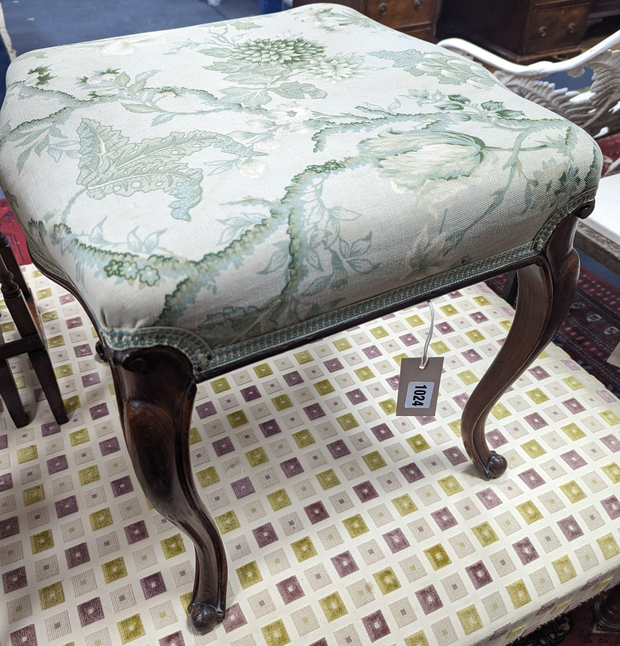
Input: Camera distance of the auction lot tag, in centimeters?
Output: 101.3
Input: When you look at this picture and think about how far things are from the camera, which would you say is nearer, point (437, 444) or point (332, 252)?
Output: point (332, 252)
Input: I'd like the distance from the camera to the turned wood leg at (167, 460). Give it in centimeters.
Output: 81.2
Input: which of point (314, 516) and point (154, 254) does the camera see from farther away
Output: point (314, 516)
